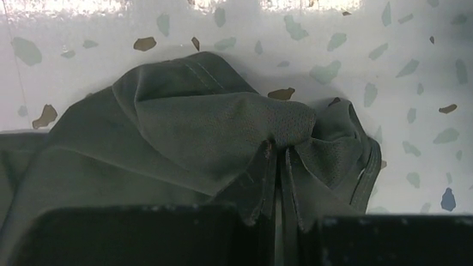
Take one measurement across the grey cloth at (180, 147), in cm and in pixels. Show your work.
Physical span: about 23.8 cm
Edge pixels: (6, 174), (358, 120)
Span in the image = sqrt((358 - 6)^2 + (174 - 120)^2) = 356 px
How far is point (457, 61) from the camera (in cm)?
24.1
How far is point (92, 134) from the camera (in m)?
0.21
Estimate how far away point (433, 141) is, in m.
0.26
